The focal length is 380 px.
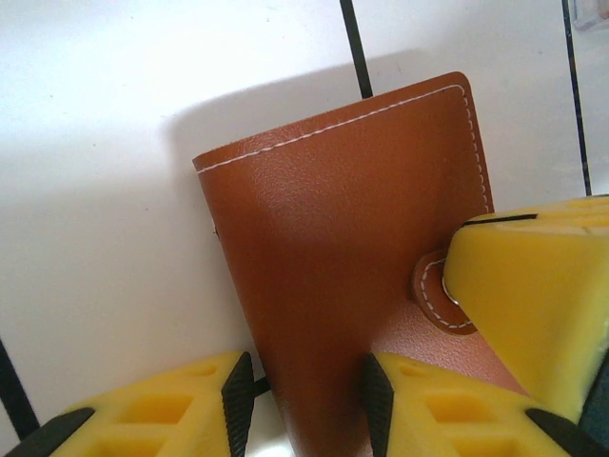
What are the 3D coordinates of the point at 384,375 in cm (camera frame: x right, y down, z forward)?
(1.7, 3.0, 7.7)

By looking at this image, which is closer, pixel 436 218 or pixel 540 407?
pixel 540 407

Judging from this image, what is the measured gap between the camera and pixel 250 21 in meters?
0.09

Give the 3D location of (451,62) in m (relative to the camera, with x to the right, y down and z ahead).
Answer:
(0.047, -0.053, 0.118)

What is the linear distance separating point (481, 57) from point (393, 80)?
0.04 metres

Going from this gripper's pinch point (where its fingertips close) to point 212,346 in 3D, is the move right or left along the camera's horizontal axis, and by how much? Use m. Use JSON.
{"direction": "left", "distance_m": 0.023}

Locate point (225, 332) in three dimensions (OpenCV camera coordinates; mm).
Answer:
(-19, 25, 92)

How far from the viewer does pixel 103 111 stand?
0.08 metres

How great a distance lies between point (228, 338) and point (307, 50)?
0.247 feet

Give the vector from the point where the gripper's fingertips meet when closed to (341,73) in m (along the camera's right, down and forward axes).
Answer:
(0.009, -0.076, 0.007)

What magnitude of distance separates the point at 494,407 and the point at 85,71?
10.0 cm

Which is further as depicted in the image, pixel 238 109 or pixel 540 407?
pixel 238 109

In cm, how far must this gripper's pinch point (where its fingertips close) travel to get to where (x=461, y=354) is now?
4.3

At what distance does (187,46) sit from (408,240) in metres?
0.07

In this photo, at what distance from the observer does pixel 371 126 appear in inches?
3.38

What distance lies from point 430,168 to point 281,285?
47 millimetres

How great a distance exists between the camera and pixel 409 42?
0.11 meters

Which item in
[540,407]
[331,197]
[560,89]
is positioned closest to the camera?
[540,407]

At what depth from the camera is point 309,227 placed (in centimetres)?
8.3

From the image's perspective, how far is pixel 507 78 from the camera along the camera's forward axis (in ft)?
0.43

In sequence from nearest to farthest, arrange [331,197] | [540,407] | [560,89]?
[540,407] → [331,197] → [560,89]

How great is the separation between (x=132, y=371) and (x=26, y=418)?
0.067 ft

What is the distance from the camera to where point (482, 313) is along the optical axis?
78 mm

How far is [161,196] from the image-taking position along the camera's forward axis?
0.274 ft

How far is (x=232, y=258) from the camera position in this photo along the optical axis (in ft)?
0.27

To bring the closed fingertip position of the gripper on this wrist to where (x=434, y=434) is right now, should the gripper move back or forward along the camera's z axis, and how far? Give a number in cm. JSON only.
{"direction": "back", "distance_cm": 3.7}
